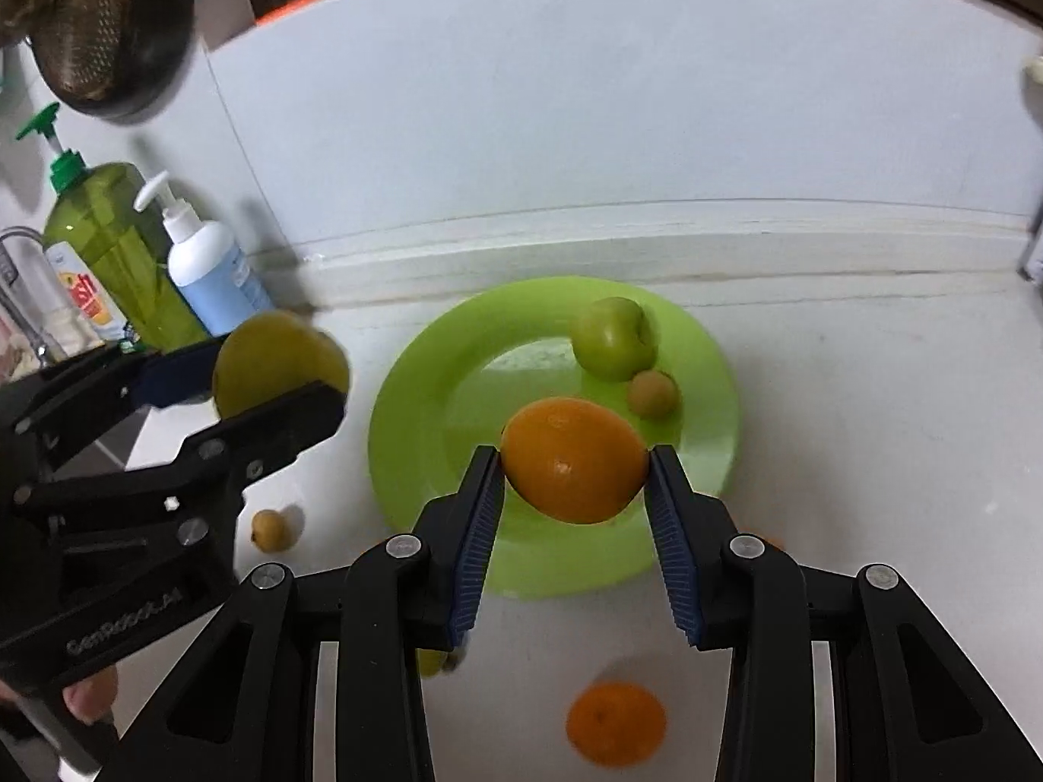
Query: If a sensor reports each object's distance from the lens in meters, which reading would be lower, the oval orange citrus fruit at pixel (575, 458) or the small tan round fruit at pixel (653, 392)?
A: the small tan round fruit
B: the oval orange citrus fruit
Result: B: the oval orange citrus fruit
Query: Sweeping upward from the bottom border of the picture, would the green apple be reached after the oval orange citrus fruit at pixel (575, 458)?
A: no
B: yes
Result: B: yes
